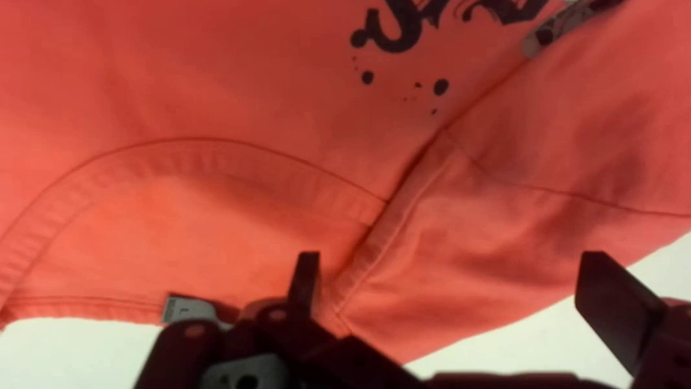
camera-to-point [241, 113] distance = 16 cm
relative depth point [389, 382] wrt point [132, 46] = -6 cm
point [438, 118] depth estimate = 16 cm
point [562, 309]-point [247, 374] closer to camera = Point [247, 374]
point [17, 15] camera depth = 14 cm
